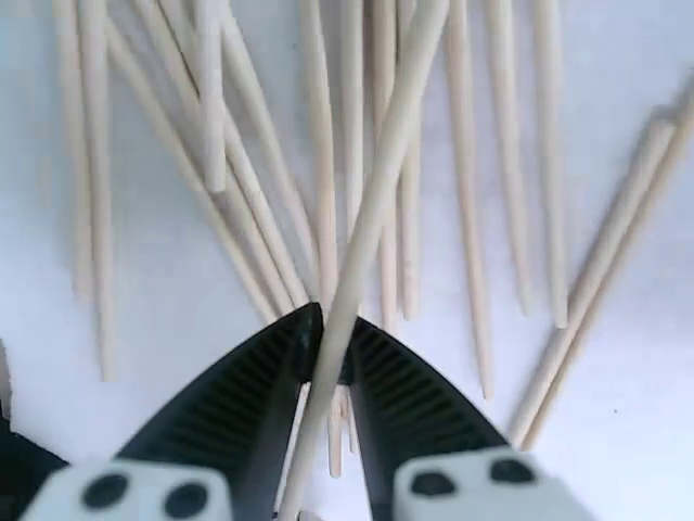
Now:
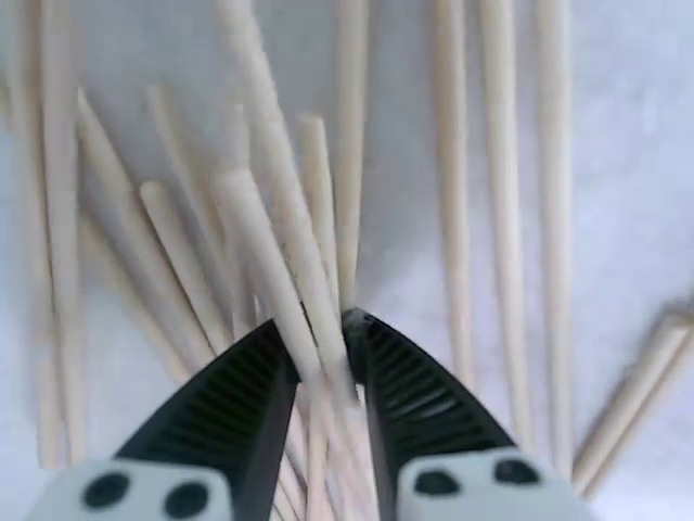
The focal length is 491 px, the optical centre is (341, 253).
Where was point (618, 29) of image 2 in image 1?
out of view
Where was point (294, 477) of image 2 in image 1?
hidden
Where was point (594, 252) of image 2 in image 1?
[586, 51]
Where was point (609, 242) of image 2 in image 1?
[600, 40]
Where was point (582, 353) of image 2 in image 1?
[575, 169]
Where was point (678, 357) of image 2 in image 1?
[666, 170]
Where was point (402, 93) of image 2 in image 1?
out of view
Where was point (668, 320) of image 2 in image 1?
[656, 128]
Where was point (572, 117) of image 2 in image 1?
out of view
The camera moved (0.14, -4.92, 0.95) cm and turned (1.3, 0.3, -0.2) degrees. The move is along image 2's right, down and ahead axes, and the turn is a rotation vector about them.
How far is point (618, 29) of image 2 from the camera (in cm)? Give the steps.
Match in image 1: out of view, so can't triangulate
Estimated depth ≈ 9.5 cm
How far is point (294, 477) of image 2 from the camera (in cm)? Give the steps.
Match in image 1: hidden, so can't triangulate
Estimated depth ≈ 16.3 cm
